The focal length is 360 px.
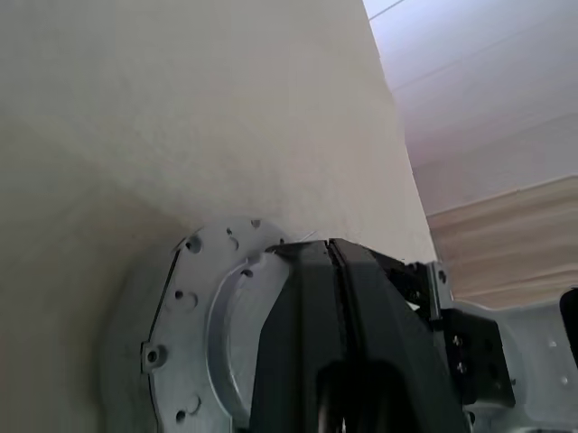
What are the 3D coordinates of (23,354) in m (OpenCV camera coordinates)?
(-0.067, 0.035, 0.089)

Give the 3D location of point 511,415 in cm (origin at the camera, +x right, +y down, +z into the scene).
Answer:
(9.3, 8.2, 14.6)

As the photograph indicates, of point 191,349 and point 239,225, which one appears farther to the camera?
point 239,225

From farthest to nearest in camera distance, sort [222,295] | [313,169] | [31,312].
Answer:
[313,169] → [222,295] → [31,312]

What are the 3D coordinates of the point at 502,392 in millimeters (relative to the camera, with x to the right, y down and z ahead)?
(87, 70, 142)

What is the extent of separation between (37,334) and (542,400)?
0.180 m

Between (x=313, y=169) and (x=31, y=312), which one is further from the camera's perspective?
(x=313, y=169)

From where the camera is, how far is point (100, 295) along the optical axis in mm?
110

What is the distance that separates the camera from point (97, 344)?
4.20 inches

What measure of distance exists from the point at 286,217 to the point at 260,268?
90mm

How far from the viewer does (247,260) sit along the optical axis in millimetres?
132

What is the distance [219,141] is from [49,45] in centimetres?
7.9

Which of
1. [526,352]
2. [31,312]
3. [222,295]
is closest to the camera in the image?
[31,312]

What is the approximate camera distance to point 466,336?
145mm

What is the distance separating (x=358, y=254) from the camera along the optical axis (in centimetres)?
8.4

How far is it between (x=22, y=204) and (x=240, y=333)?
7.4 cm

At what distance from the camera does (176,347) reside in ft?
0.336

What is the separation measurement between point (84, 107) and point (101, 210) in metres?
0.037

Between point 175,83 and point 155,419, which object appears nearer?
point 155,419

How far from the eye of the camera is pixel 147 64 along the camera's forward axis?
0.153 meters

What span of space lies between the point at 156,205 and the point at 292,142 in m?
0.129

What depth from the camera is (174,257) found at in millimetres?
113

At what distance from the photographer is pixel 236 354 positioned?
4.35 inches
